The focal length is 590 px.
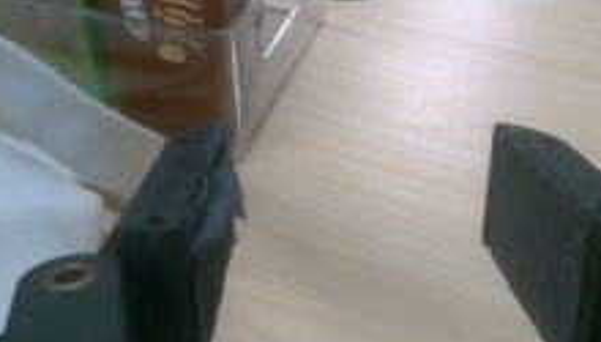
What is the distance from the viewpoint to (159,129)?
291mm

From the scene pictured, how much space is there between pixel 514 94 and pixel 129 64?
213 mm

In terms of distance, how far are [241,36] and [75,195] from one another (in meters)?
0.102

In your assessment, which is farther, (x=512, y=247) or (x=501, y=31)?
(x=501, y=31)

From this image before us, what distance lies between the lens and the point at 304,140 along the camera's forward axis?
0.309 m

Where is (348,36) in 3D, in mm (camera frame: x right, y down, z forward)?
(31, -86, 375)

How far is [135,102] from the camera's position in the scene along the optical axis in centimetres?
28.2

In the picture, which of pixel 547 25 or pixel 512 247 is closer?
pixel 512 247

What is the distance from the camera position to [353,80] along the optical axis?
1.130 ft

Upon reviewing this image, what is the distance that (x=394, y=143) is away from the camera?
0.308 metres

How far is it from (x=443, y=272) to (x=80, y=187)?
0.163m

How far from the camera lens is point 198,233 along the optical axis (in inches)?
3.02

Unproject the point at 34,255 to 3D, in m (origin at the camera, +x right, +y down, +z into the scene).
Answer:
(-0.107, 0.034, 0.241)

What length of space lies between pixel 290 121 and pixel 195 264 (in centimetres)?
24.9

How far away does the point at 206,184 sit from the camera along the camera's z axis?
84 mm

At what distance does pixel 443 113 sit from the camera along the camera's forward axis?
1.064 feet

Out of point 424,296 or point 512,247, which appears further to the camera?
point 424,296

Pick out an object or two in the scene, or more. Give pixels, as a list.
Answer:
- clear tray (280,6)
